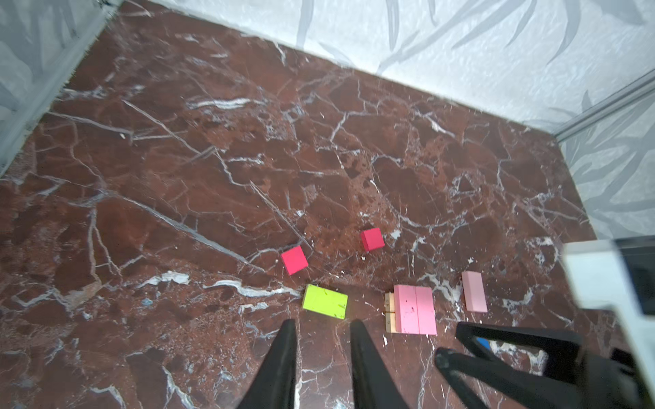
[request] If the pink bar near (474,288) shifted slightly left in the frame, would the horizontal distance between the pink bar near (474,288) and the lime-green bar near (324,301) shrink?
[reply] Yes
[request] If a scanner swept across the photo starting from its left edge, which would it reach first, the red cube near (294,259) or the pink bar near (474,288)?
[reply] The red cube
